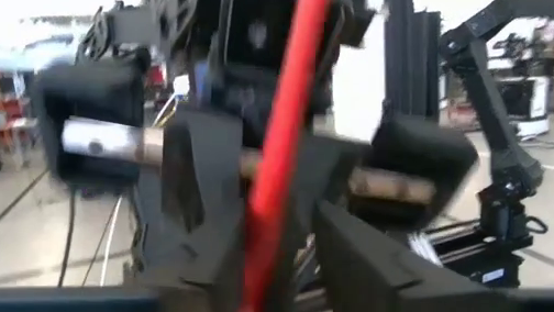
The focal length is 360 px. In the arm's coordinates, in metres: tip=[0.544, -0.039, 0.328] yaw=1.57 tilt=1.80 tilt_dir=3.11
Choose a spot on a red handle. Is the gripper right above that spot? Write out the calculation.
Red handle: pixel (278, 160)
Going straight down, the gripper lands at: (285, 249)
Offset right in the picture ≈ 0.001 m
Offset up in the picture ≈ -0.008 m (as if seen from straight overhead; perspective puts the point's pixel above the landing spot)
Picture right, in the arm's axes = (cos(yaw), sin(yaw)) = (cos(1.57), sin(1.57)) = (0.001, 1.000)
Picture up, in the arm's axes = (-sin(yaw), cos(yaw)) = (-1.000, 0.001)
Move = offset right · picture right + offset up · picture up = 0.001 · (0.001, 1.000) + (-0.008) · (-1.000, 0.001) = (0.008, 0.001) m
Target = tip + move = (0.544, -0.039) + (0.008, 0.001) = (0.552, -0.038) m
Length of the move = √(0.008² + 0.001²) = 0.008 m
Lined up (within 0.02 m)? 0.008 < 0.02, so yes
